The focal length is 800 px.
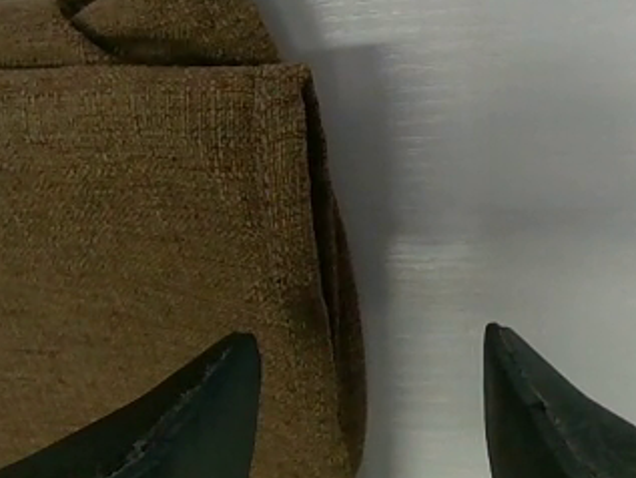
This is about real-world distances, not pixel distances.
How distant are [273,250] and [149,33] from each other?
52 mm

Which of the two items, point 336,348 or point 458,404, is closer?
point 336,348

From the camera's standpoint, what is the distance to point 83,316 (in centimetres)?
19.9

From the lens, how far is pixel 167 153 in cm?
16.8

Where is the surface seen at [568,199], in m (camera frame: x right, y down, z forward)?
(0.054, -0.008, 0.168)

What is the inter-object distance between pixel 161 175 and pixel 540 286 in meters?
0.087

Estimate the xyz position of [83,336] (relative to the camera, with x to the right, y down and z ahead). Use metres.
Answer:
(-0.057, 0.024, 0.202)

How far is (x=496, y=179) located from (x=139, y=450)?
10.6cm

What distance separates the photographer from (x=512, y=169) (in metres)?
0.169

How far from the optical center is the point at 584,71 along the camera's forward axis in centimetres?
15.7

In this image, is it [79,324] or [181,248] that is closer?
[181,248]

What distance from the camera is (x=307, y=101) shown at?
0.157 meters

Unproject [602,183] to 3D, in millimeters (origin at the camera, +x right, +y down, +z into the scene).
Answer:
(61, -12, 164)

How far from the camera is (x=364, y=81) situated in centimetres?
17.2

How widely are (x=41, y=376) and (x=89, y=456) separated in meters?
0.133

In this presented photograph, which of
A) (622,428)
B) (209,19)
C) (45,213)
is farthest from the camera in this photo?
(45,213)

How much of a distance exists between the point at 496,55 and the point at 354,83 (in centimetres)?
3.1

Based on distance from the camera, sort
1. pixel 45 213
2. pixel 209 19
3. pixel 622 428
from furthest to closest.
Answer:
pixel 45 213 → pixel 209 19 → pixel 622 428

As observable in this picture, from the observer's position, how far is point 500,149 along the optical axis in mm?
168

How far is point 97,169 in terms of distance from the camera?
0.175 m

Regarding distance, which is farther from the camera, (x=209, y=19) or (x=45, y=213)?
(x=45, y=213)

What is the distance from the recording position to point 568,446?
8.6cm
